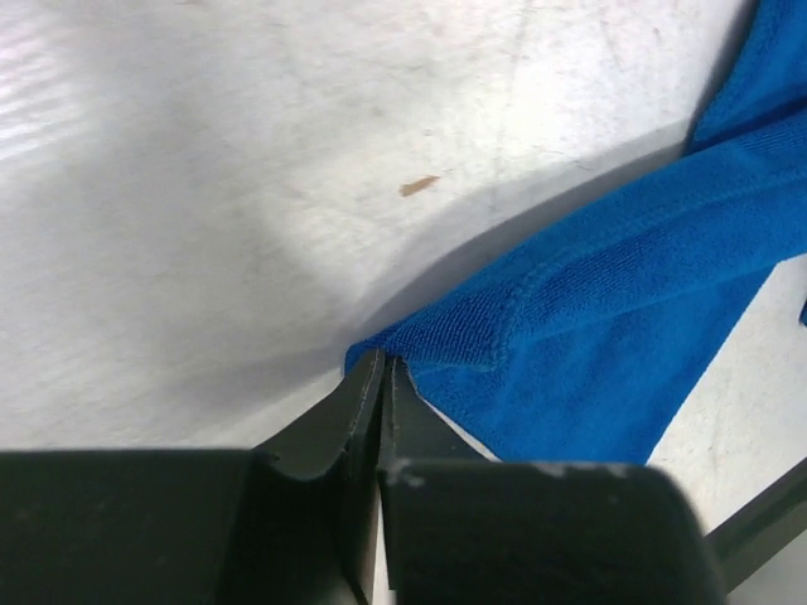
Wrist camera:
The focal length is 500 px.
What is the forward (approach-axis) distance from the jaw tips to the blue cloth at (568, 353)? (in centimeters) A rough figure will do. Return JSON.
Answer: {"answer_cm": 3}
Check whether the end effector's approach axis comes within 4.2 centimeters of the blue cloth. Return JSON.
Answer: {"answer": false}
